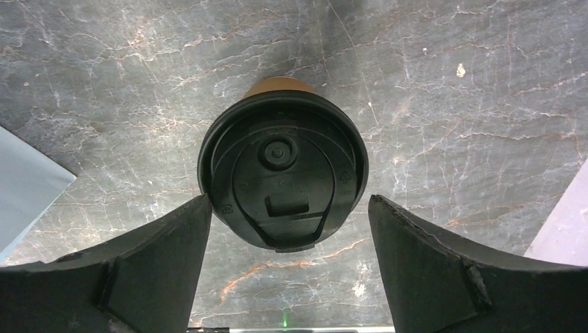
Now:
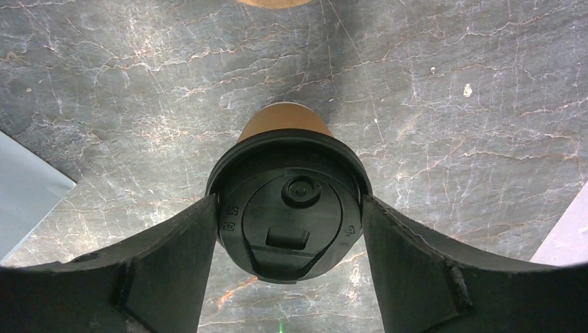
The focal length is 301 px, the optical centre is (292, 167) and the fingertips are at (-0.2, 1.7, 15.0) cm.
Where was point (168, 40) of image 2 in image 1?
[160, 29]
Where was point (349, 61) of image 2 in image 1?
[341, 44]
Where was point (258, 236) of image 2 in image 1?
[259, 210]
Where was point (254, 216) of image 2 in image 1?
[246, 192]
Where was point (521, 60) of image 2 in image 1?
[513, 37]
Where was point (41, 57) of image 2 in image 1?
[37, 51]
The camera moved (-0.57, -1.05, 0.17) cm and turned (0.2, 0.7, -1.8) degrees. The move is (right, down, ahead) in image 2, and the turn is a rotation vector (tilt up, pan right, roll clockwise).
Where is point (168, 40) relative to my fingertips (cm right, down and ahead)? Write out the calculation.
In image 1: (160, 29)
Lens distortion: small
Corrected for the turn = (160, 29) rotated by (-0.2, -0.7, 1.8) degrees = (160, 25)
Shift in y = 25 - 40 = -15 px
Pixels from centre = 25 - 167 = -142 px
Depth = (focal length · move down - pixels from centre · move ahead) / shift = (301 · (-1.05) - (-142) · 0.17) / (-15) = (-316.05 - (-24.14)) / (-15) = -291.91 / (-15) = 19.5 cm
Right of the camera = (x - centre x) · depth / focal length = (168 - 292) · 19.5 / 301 = -8.0 cm
Down from the camera = (y - centre y) · depth / focal length = (40 - 167) · 19.5 / 301 = -8.2 cm
Offset = (right, down, depth) - fingertips = (-8.0, -8.2, 19.5) - (-0.2, 1.7, 15.0) = (-7.8, -9.9, 4.5) cm
Between the fingers? no
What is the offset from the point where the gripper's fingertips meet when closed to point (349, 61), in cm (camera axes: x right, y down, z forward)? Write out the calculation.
In image 1: (341, 44)
Lens distortion: small
Corrected for the turn = (341, 44) rotated by (-0.2, -0.7, 1.8) degrees = (341, 47)
Shift in y = 47 - 61 = -14 px
Pixels from centre = 47 - 167 = -120 px
Depth = (focal length · move down - pixels from centre · move ahead) / shift = (301 · (-1.05) - (-120) · 0.17) / (-14) = (-316.05 - (-20.4)) / (-14) = -295.65 / (-14) = 21.1 cm
Right of the camera = (x - centre x) · depth / focal length = (349 - 292) · 21.1 / 301 = 4.0 cm
Down from the camera = (y - centre y) · depth / focal length = (61 - 167) · 21.1 / 301 = -7.4 cm
Offset = (right, down, depth) - fingertips = (4.0, -7.4, 21.1) - (-0.2, 1.7, 15.0) = (4.2, -9.1, 6.1) cm
Between the fingers? no
